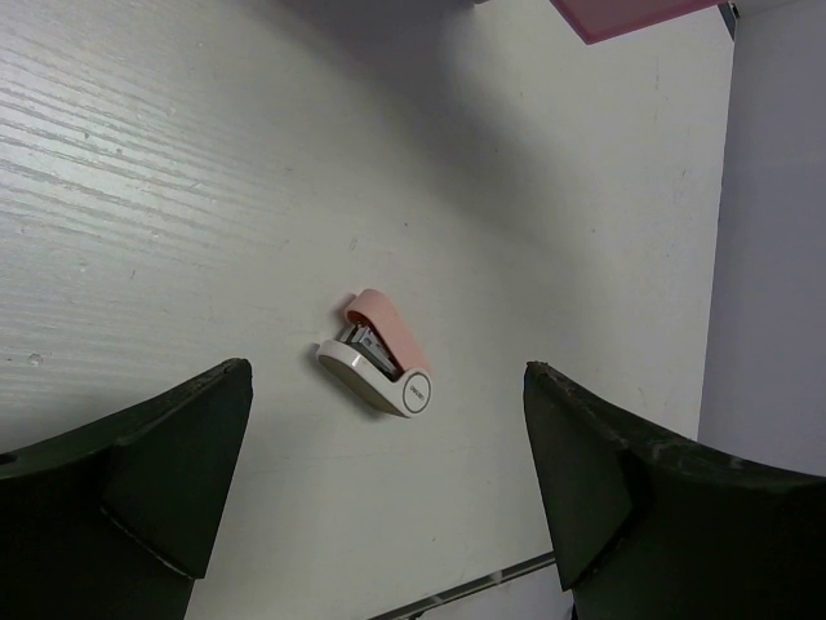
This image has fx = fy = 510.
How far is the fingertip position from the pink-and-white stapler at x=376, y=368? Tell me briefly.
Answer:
About 9.2 centimeters.
